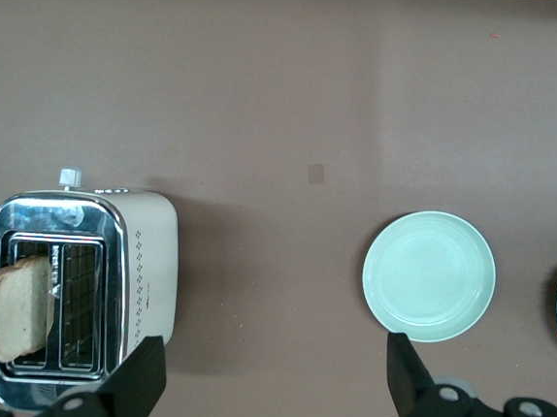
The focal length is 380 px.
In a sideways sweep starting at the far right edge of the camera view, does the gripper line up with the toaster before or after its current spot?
after
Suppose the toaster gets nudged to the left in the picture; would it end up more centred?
no
